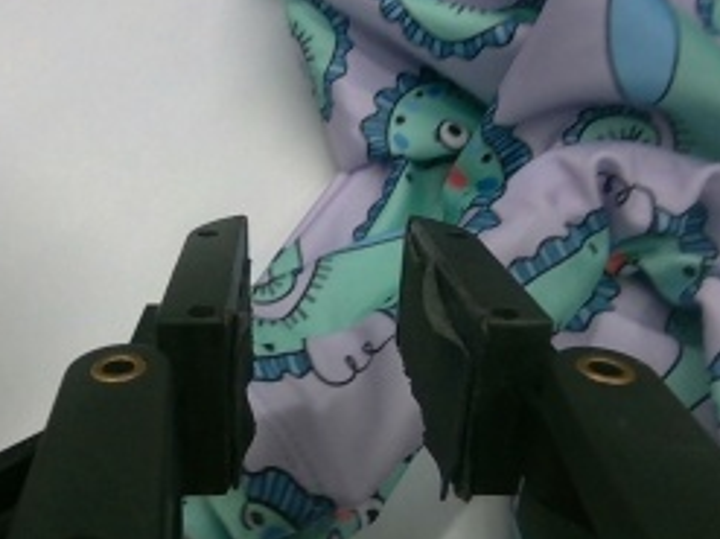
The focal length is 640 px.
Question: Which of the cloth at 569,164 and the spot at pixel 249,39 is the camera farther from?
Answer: The spot at pixel 249,39, it's more distant.

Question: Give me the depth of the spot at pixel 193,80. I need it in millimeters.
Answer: Close to 223 millimeters.

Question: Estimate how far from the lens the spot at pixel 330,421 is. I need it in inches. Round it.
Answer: About 5 inches from the camera.

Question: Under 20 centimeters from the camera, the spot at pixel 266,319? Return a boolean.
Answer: true

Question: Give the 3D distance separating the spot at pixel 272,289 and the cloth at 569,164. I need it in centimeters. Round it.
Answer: Around 8 centimeters, point to point.

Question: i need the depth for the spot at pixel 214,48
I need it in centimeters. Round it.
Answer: The spot at pixel 214,48 sits about 23 centimeters away.

